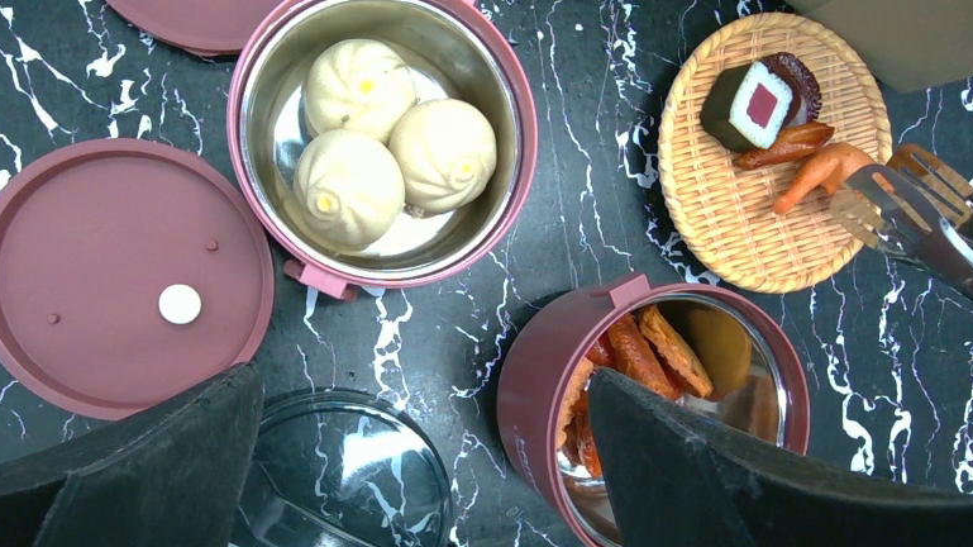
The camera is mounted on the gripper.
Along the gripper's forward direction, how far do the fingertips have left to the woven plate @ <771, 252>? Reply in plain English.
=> I'd say 17.9 centimeters.
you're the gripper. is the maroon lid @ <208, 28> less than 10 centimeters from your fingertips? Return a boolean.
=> false
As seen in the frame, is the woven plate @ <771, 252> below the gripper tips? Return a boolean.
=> False.
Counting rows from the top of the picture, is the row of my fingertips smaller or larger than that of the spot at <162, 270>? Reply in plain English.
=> The row number is larger for the fingertips.
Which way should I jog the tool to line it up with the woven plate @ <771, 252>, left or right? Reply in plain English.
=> Right for the woven plate @ <771, 252>.
